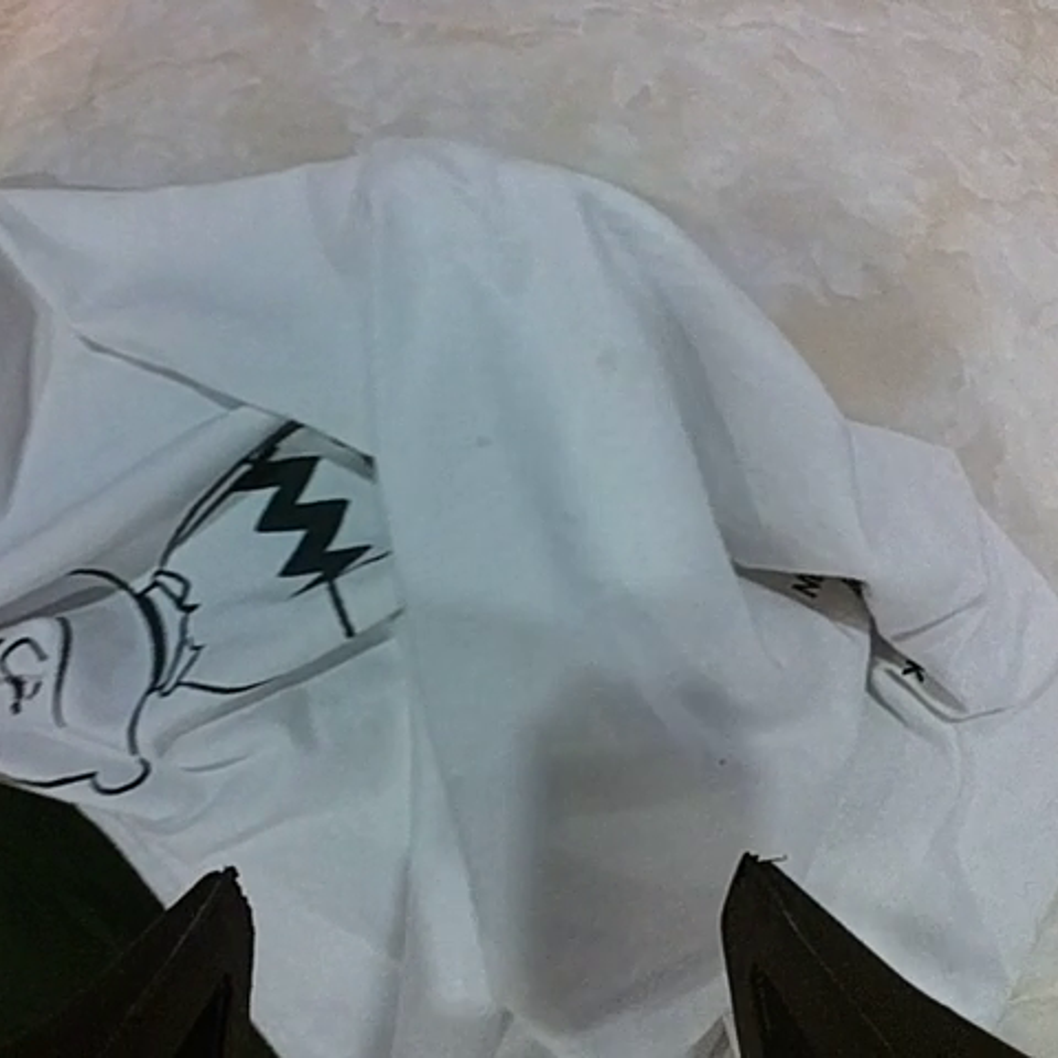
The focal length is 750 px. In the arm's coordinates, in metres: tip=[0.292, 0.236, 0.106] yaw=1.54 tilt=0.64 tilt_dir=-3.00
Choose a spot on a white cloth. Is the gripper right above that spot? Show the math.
White cloth: at (571, 662)
Where the gripper would land: (525, 825)
Gap right in the image: about 0.011 m
Gap up in the image: about 0.035 m
Image right, in the arm's axes = (cos(yaw), sin(yaw)) = (cos(1.54), sin(1.54)) = (0.031, 1.000)
Image up, in the arm's axes = (-sin(yaw), cos(yaw)) = (-1.000, 0.031)
Move = gap right * image right + gap up * image up = 0.011 * (0.031, 1.000) + 0.035 * (-1.000, 0.031) = (-0.035, 0.012) m
Goal = tip + move = (0.292, 0.236) + (-0.035, 0.012) = (0.257, 0.248) m
Length of the move = sqrt((-0.035)^2 + 0.012^2) = 0.037 m
Lined up (within 0.02 m)? 0.037 >= 0.02, so no
